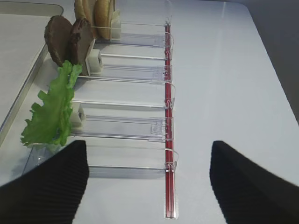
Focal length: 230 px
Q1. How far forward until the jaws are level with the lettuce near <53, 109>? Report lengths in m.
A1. Ignoring sideways offset, the lettuce near <53, 109> is ahead of the fingertips along the approach axis by 0.135 metres.

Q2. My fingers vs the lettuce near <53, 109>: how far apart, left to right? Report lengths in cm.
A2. The left-right offset of the lettuce near <53, 109> with respect to the end effector is 10.8 centimetres to the left.

